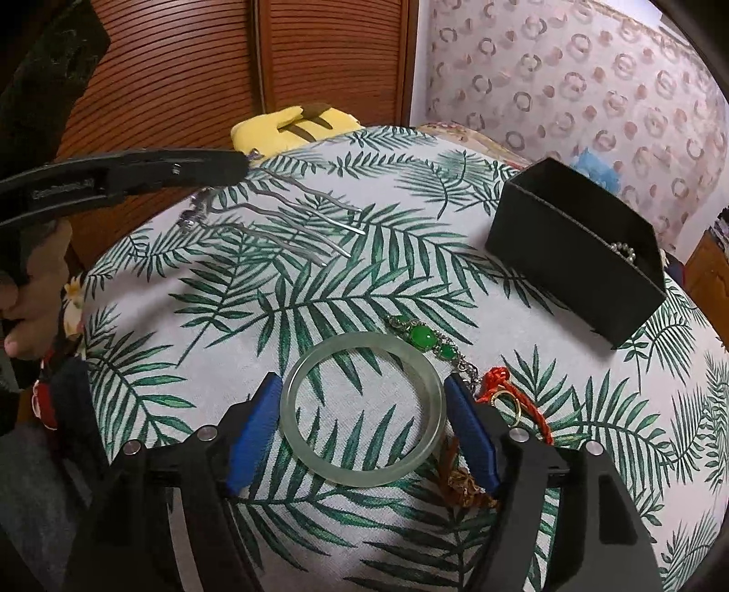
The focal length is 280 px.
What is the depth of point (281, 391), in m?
0.121
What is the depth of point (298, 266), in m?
0.175
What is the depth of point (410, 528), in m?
0.086
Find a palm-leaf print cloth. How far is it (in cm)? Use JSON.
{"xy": [191, 319], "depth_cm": 14.9}
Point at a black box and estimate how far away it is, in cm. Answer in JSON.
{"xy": [555, 227], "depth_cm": 13.3}
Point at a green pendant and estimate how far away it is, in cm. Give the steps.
Pixel: (423, 338)
Endpoints: (411, 328), (433, 346)
Apparent size = sqrt((433 - 411)^2 + (346 - 328)^2) = 28 px
Physical size: about 1.5 cm
Depth = focal length * physical size / apparent size = 280 * 1.5 / 28 = 15.0 cm
